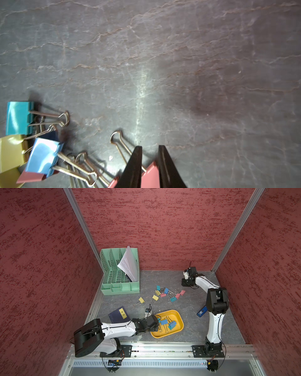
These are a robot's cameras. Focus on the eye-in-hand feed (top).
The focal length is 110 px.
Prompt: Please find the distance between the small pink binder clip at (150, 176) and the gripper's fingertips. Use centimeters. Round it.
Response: Approximately 6 centimeters.

